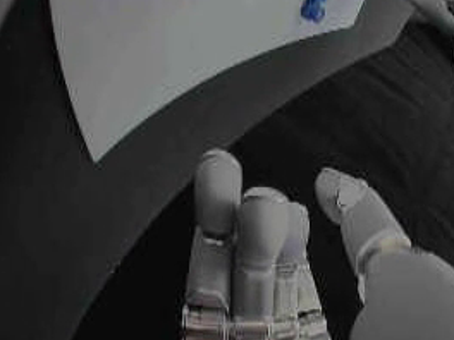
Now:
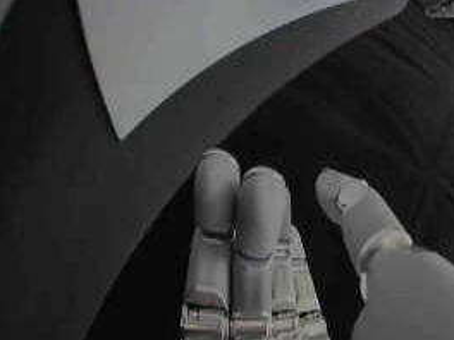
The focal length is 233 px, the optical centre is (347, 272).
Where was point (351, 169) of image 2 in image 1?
hidden
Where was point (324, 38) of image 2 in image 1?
[313, 66]
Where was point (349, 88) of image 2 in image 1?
[342, 119]
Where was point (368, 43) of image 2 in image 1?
[362, 75]
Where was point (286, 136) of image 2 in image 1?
[278, 165]
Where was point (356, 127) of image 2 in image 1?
[348, 158]
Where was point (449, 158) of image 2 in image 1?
[441, 189]
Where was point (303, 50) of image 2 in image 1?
[292, 77]
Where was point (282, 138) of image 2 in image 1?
[274, 166]
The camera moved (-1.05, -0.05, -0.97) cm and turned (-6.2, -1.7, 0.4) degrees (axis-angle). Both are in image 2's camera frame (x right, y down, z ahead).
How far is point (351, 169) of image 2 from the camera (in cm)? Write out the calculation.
Match in image 1: hidden, so can't triangulate
Depth ~ 88.2 cm
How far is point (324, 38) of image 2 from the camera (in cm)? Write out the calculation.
Match in image 1: (313, 66)
Lens distortion: too large to triangulate
Depth ~ 29.7 cm
